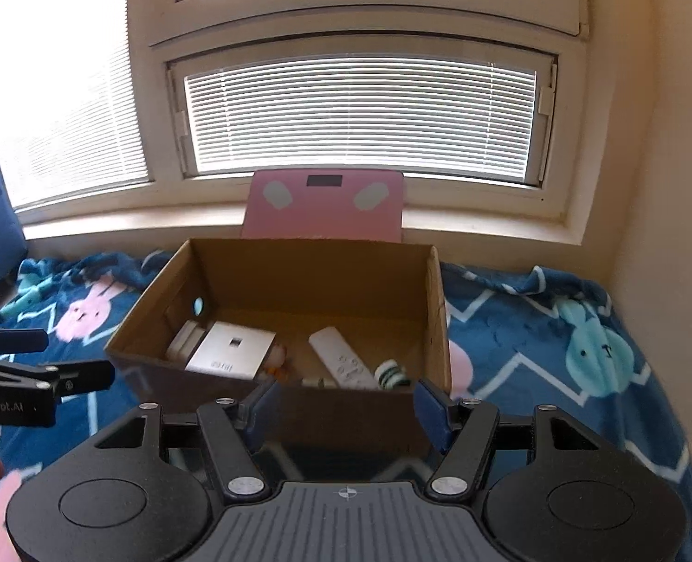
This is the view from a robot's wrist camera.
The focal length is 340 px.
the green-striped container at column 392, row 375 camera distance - 387 mm.
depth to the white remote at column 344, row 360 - 422 mm.
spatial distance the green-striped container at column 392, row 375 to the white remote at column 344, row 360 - 67 mm.
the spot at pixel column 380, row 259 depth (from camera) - 434 mm.
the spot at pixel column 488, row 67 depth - 471 mm.
